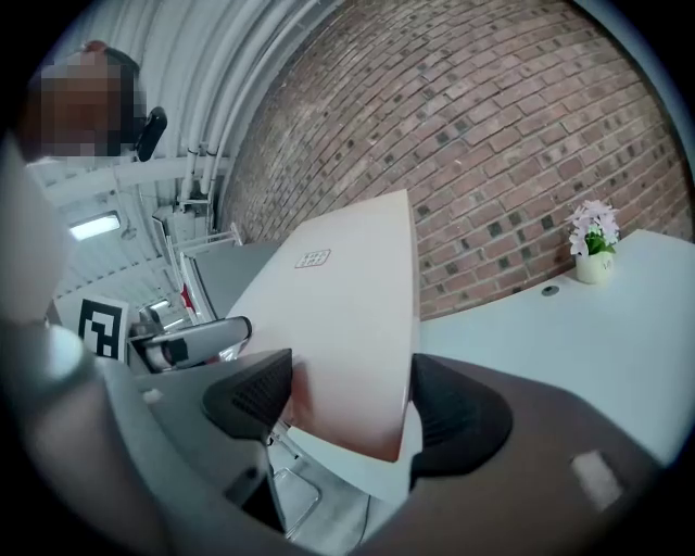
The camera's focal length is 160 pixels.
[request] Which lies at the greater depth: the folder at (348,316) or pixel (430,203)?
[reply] pixel (430,203)
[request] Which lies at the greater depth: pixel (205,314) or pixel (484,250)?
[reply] pixel (205,314)
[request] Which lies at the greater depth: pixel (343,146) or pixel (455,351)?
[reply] pixel (343,146)
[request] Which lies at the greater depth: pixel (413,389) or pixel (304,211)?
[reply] pixel (304,211)
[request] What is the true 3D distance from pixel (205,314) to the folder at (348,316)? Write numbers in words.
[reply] thirty inches
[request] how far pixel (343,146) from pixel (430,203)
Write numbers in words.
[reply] eighteen inches
